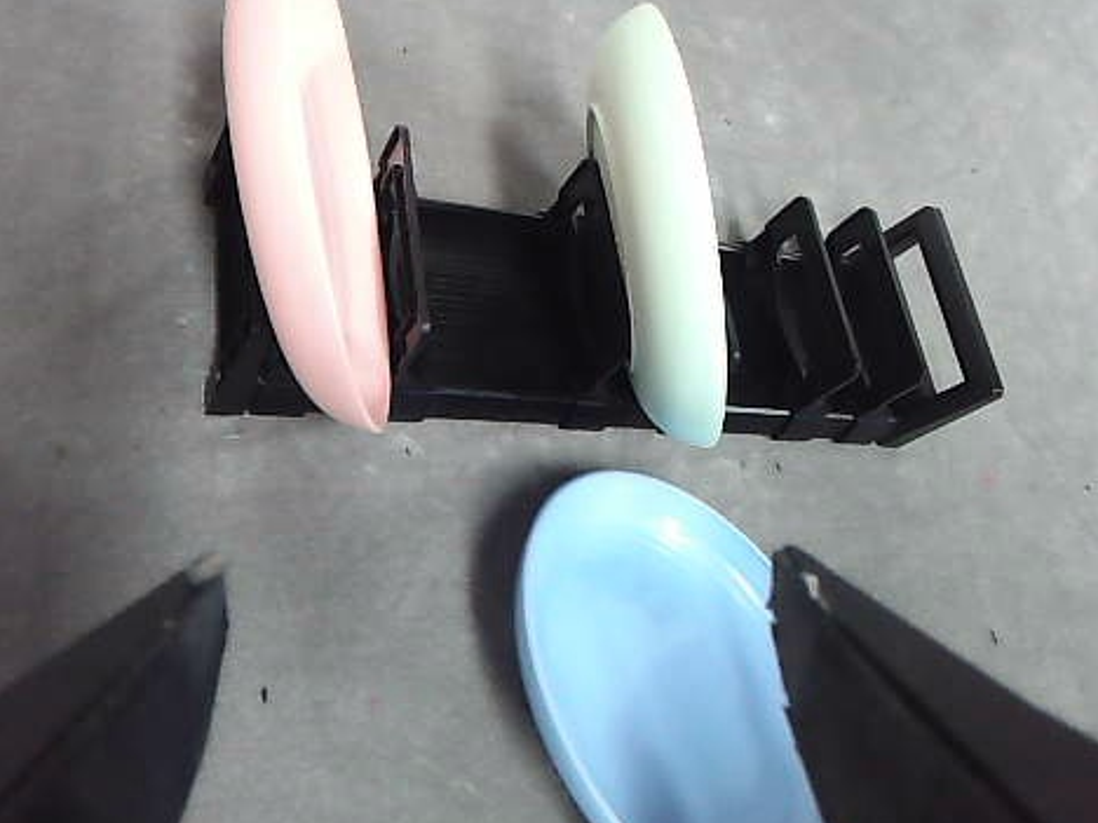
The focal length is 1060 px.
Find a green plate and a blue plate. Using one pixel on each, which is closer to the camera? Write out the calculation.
Green plate: pixel (660, 212), depth ≈ 38.9 cm
Blue plate: pixel (660, 669), depth ≈ 48.7 cm
Compare the depths: 38.9 < 48.7
Answer: green plate
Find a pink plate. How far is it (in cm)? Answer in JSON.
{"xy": [308, 188], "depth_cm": 32.3}
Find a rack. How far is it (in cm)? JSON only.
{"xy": [484, 305], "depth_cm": 53.0}
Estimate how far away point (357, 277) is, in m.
0.444
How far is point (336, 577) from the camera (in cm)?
44.4
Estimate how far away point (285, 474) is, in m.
0.455
